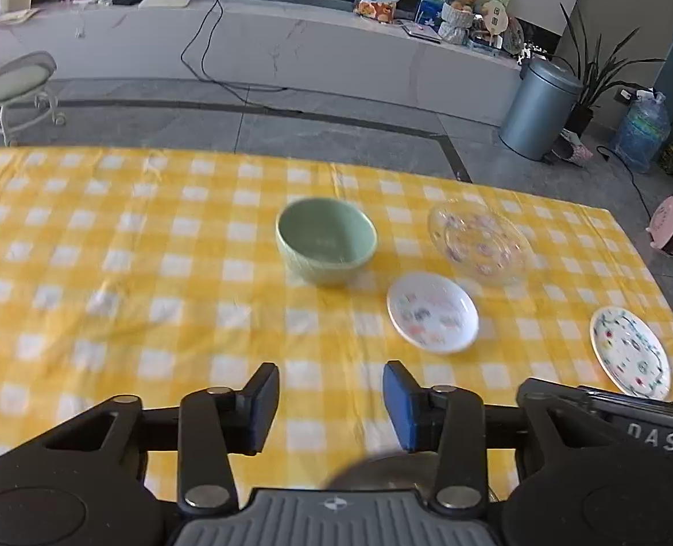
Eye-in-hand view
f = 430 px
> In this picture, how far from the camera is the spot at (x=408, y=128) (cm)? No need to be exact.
155 centimetres.
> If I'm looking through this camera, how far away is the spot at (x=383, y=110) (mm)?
1610 millimetres.
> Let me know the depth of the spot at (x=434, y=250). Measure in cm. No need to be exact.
49 centimetres.
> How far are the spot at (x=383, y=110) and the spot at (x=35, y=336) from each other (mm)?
1544 millimetres.
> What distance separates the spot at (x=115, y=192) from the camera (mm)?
450 millimetres.
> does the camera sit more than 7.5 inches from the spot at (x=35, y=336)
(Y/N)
Y.
